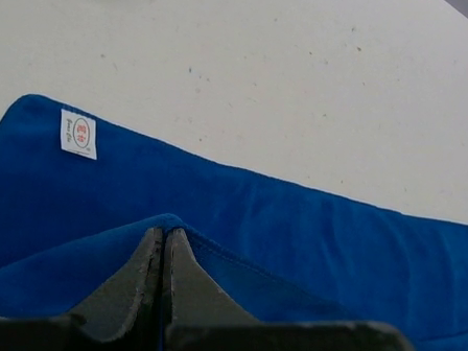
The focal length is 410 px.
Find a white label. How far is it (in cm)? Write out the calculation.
Location: (77, 130)
Opposite edges: (78, 115), (78, 154)
Size in the image = 154 - 115 = 39 px
True size ~ 2.9 cm
Distance = focal length * true size / size in the image = 410 * 2.9 / 39 = 30.5 cm
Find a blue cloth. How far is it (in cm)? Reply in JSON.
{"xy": [50, 219], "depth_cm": 26.1}
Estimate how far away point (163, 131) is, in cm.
32.1
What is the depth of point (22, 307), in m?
0.232
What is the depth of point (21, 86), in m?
0.277
